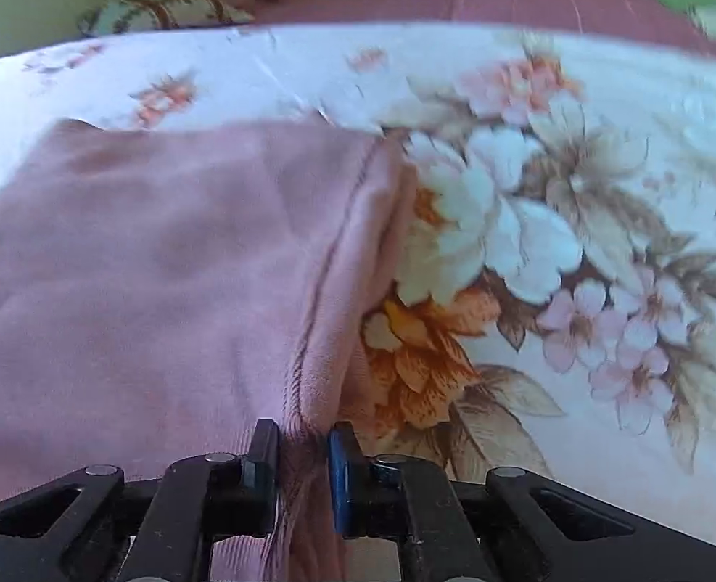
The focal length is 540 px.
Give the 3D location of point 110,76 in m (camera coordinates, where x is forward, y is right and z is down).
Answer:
(0.448, -0.230, -0.206)

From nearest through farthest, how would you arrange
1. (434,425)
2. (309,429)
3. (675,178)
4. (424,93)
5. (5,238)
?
1. (309,429)
2. (434,425)
3. (5,238)
4. (675,178)
5. (424,93)

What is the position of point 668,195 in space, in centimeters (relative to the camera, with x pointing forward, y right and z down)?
(26.6, 17.5, -5.4)

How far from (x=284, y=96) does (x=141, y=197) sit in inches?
6.14

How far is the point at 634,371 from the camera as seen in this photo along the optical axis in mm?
200

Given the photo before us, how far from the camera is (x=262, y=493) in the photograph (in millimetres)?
92

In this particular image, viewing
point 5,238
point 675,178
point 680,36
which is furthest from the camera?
point 680,36

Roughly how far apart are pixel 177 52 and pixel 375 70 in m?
0.204

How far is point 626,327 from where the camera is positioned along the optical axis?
0.215 m

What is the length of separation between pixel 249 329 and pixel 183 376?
0.029 metres

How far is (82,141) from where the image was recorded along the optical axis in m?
0.307

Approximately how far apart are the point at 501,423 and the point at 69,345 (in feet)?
0.573

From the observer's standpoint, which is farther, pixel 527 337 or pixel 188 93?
pixel 188 93

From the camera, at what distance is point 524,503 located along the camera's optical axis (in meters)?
0.078

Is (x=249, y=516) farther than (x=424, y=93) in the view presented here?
No

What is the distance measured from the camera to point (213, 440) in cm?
15.7

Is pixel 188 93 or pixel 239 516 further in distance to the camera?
pixel 188 93

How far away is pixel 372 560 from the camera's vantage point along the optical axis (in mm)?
145

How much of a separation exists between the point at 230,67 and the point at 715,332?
0.398m

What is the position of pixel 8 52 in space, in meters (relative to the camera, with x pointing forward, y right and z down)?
(0.974, -0.790, -0.563)

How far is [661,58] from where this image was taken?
364 millimetres

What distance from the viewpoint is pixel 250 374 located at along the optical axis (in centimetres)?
16.9

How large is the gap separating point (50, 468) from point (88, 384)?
41mm
